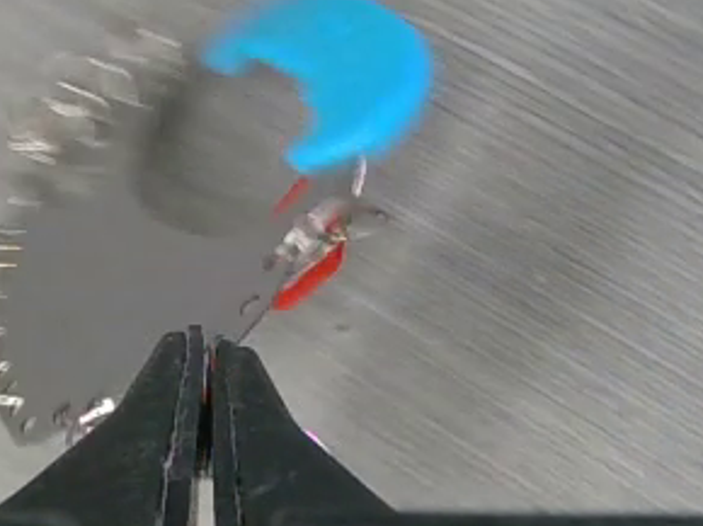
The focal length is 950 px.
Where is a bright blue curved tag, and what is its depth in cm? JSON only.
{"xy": [362, 69], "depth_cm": 28.9}
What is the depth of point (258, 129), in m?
0.300
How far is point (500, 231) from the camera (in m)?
0.283
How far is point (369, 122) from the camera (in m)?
0.289
